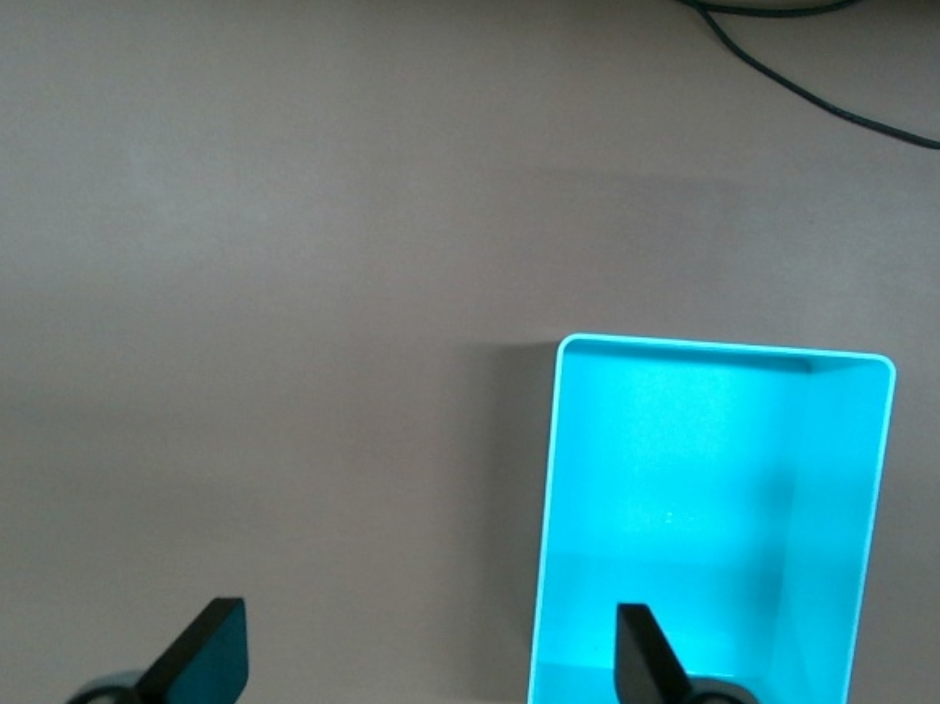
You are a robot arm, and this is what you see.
Point to the turquoise bin. Not visible? Then just say "n/a".
Answer:
710,537
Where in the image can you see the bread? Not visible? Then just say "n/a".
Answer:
n/a
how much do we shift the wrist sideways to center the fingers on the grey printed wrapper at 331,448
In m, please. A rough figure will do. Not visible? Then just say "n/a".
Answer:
n/a
